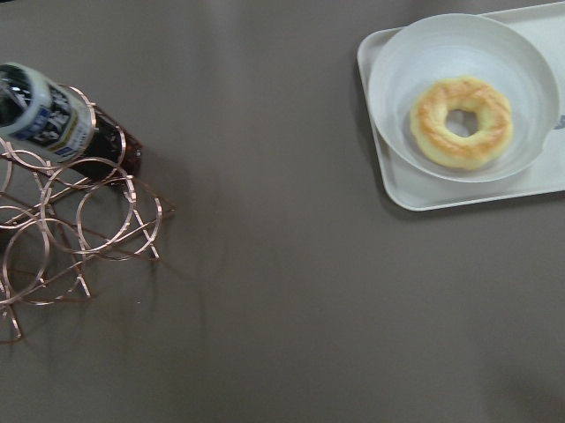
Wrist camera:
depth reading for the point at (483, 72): 468 mm
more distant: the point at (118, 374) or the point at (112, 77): The point at (112, 77)
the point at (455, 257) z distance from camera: 420 mm
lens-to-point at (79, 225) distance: 457 mm
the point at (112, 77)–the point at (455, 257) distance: 449 mm
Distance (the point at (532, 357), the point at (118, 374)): 406 mm
